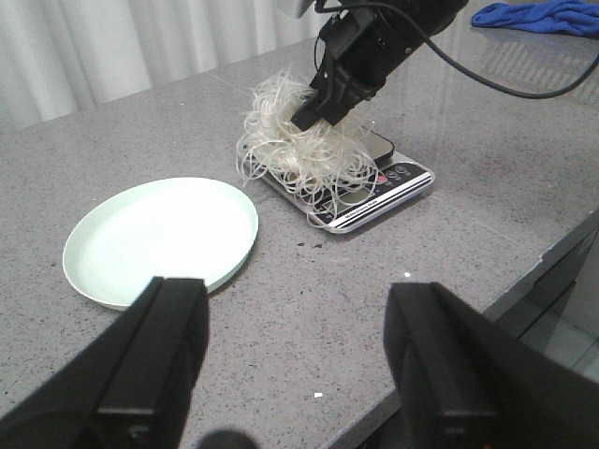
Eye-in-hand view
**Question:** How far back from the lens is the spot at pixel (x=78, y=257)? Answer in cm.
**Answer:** 43.3 centimeters

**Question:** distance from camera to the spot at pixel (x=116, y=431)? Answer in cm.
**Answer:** 7.3 centimeters

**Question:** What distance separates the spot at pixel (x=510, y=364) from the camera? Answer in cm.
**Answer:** 7.6 centimeters

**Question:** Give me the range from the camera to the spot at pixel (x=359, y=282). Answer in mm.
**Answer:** 408 millimeters

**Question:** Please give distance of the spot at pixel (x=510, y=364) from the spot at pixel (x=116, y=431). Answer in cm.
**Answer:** 6.4 centimeters

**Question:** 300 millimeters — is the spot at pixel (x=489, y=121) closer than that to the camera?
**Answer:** No

